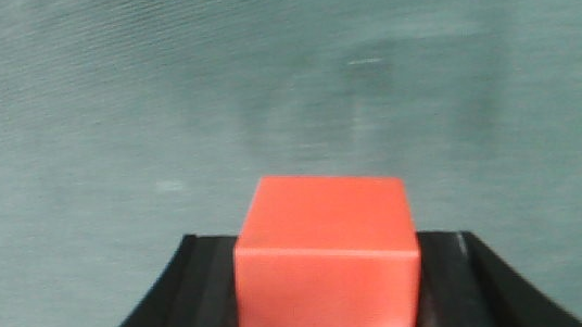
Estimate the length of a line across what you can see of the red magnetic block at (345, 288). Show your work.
True span ≈ 3.3 cm
Edges: (235, 288), (417, 289)
Span in the image = √((417 − 235)² + (289 − 288)²) = 182 px
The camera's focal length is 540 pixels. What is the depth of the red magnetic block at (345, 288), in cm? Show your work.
Depth = focal length × true span / span in the image = 540 × 3.3 / 182 = 9.8 cm
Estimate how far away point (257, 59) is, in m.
0.168
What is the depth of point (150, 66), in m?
0.168
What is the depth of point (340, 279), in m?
0.097
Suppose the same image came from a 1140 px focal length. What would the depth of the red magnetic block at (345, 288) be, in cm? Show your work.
Depth = focal length × true span / span in the image = 1140 × 3.3 / 182 = 20.7 cm
